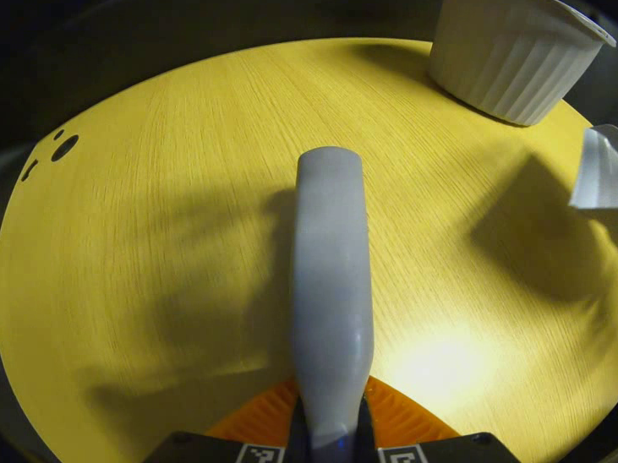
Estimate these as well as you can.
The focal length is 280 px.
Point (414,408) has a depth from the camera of 84 millimeters.
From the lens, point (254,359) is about 136 millimeters away.
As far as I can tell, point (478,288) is 151 millimeters from the camera.
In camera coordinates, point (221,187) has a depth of 191 millimeters.
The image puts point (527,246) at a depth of 164 millimeters.
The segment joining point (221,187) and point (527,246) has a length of 243 millimeters.
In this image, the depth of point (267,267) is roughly 162 millimeters.
